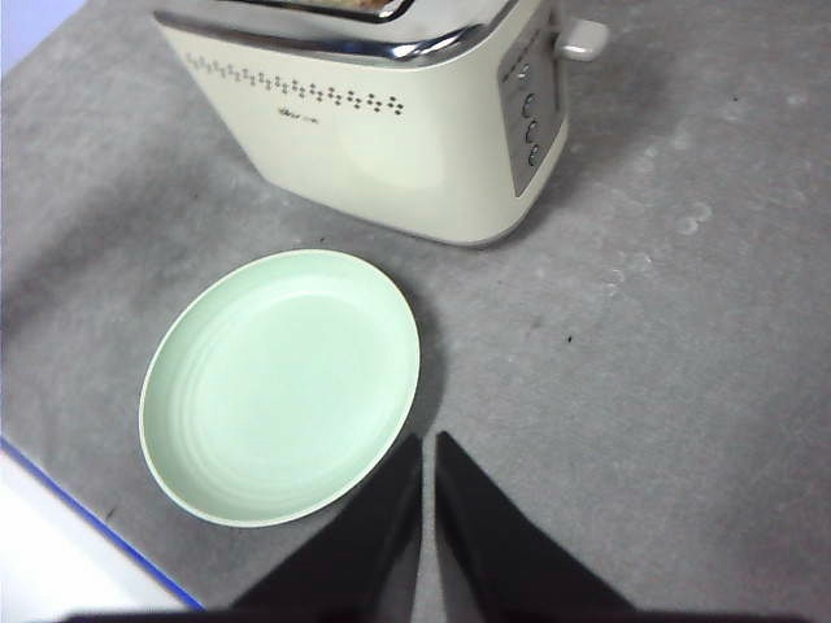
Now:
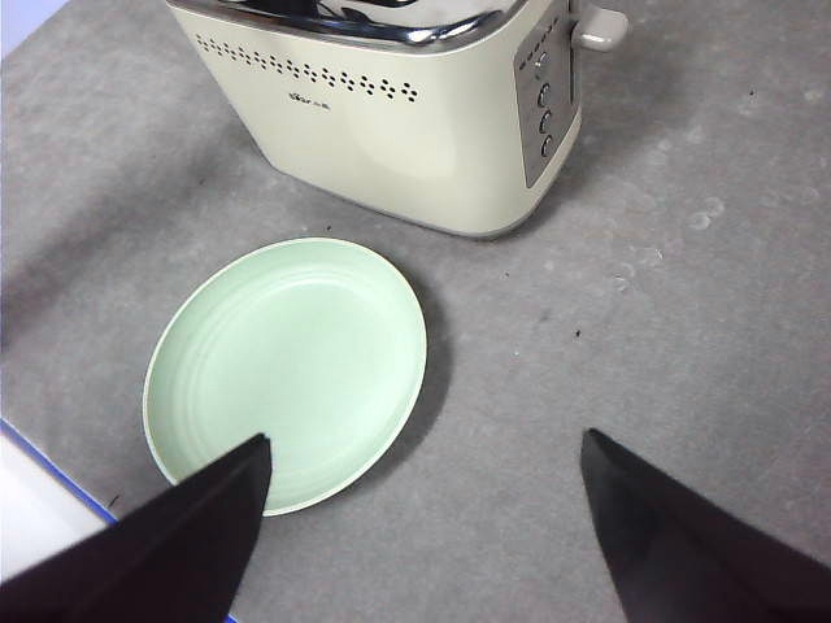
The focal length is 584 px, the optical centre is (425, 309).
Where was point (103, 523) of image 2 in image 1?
[100, 538]
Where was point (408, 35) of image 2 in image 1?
[392, 51]
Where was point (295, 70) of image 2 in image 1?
[283, 86]
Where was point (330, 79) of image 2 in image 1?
[318, 95]
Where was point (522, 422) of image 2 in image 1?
[515, 428]
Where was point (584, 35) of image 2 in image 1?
[566, 46]
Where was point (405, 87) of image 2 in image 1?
[391, 101]
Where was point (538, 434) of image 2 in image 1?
[531, 440]
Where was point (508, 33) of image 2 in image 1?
[490, 45]
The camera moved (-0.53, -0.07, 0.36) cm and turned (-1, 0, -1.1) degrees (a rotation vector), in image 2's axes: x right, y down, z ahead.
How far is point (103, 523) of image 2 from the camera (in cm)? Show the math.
In image 1: (100, 538)
Lens distortion: small
Corrected for the turn = (100, 538) rotated by (1, 0, 1.1) degrees = (98, 520)
Parallax in x = 98 - 103 = -5 px, too small to triangulate
Estimated depth ≈ 39.1 cm
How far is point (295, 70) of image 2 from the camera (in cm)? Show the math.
In image 1: (283, 86)
Lens distortion: small
Corrected for the turn = (283, 86) rotated by (1, 0, 1.1) degrees = (286, 72)
Parallax in x = 286 - 295 = -9 px, too small to triangulate
Estimated depth ≈ 34.8 cm
